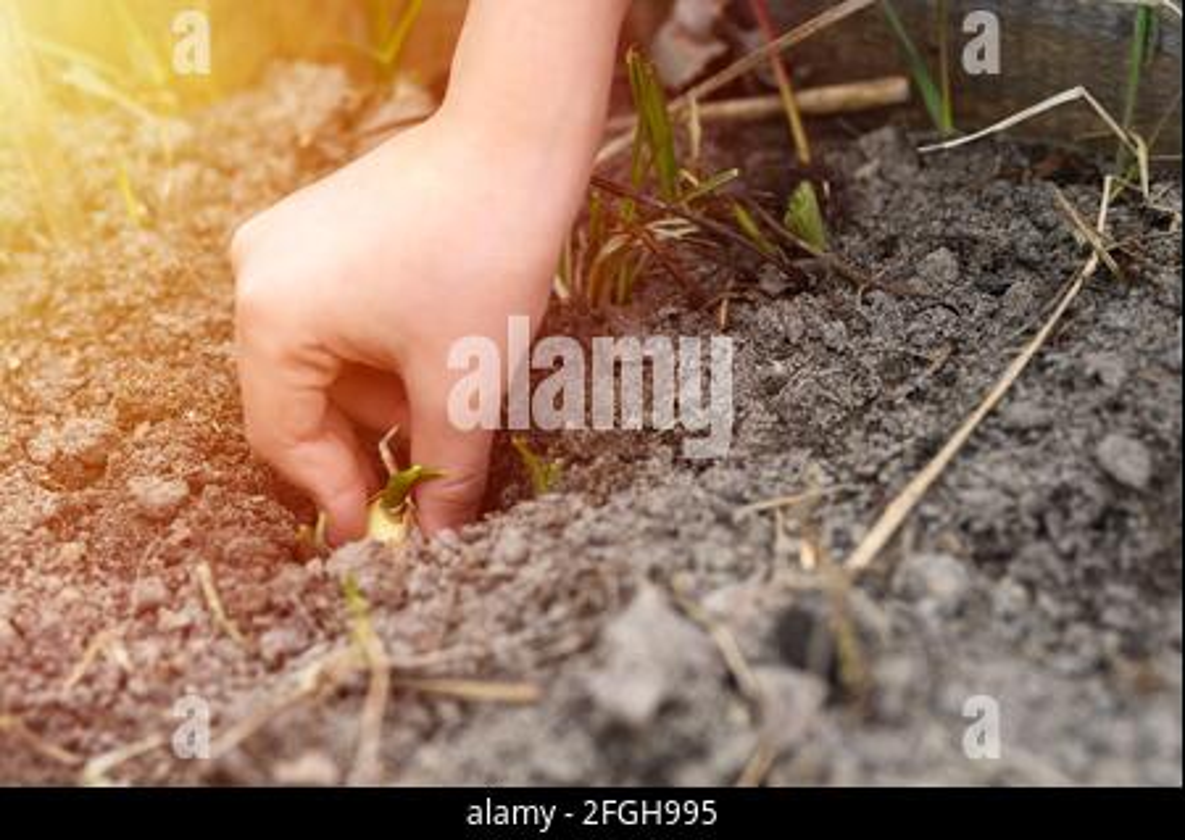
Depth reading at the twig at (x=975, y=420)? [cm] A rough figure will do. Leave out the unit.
51
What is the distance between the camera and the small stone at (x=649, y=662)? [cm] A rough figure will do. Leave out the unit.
46
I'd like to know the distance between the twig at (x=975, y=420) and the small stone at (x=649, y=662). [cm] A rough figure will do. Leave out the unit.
11
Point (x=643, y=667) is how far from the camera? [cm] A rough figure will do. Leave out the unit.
46
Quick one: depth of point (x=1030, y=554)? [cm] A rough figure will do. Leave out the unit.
48
